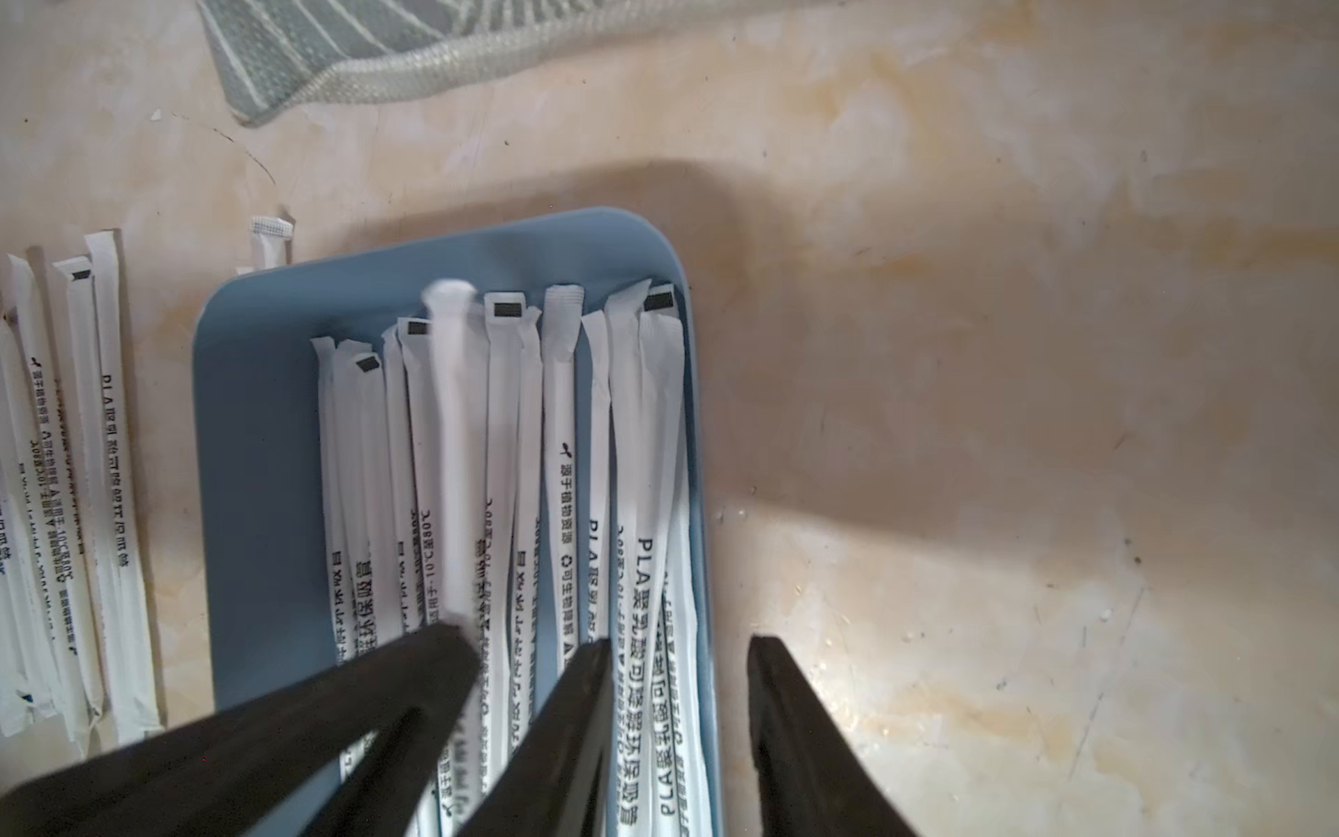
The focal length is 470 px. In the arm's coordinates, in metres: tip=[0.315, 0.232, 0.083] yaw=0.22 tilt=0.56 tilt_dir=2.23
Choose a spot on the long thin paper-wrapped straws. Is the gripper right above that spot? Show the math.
Long thin paper-wrapped straws: at (562, 436)
Going straight down, the gripper lands at: (727, 577)
Error right in the image ≈ -0.060 m
Error up in the image ≈ 0.045 m
Image right, in the arm's axes = (cos(yaw), sin(yaw)) = (cos(0.22), sin(0.22)) = (0.976, 0.218)
Image up, in the arm's axes = (-sin(yaw), cos(yaw)) = (-0.218, 0.976)
Move = error right * image right + error up * image up = -0.060 * (0.976, 0.218) + 0.045 * (-0.218, 0.976) = (-0.068, 0.031) m
Target = tip + move = (0.315, 0.232) + (-0.068, 0.031) = (0.247, 0.263) m
Distance to move = sqrt((-0.068)^2 + 0.031^2) = 0.075 m
Lined up (within 0.02 m)? 0.075 >= 0.02, so no
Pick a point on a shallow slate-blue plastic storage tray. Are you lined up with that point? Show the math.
Shallow slate-blue plastic storage tray: at (254, 448)
Going straight down, the gripper lands at: (727, 577)
Error right in the image ≈ -0.187 m
Error up in the image ≈ 0.039 m
Image right, in the arm's axes = (cos(yaw), sin(yaw)) = (cos(0.22), sin(0.22)) = (0.976, 0.218)
Image up, in the arm's axes = (-sin(yaw), cos(yaw)) = (-0.218, 0.976)
Move = error right * image right + error up * image up = -0.187 * (0.976, 0.218) + 0.039 * (-0.218, 0.976) = (-0.191, -0.003) m
Target = tip + move = (0.315, 0.232) + (-0.191, -0.003) = (0.124, 0.229) m
Distance to move = sqrt((-0.191)^2 + (-0.003)^2) = 0.191 m
Lined up (within 0.02 m)? 0.191 >= 0.02, so no
